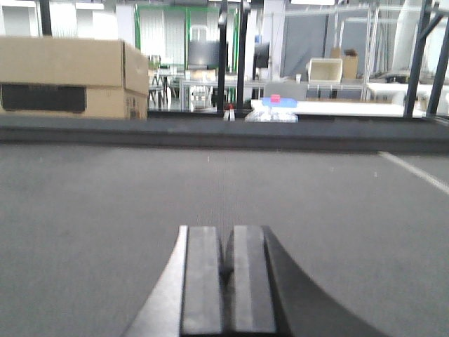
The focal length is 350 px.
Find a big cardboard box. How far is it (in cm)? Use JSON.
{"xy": [77, 77], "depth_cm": 94.4}
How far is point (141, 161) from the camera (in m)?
0.845
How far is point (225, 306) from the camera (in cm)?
8.2
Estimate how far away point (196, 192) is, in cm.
66.2
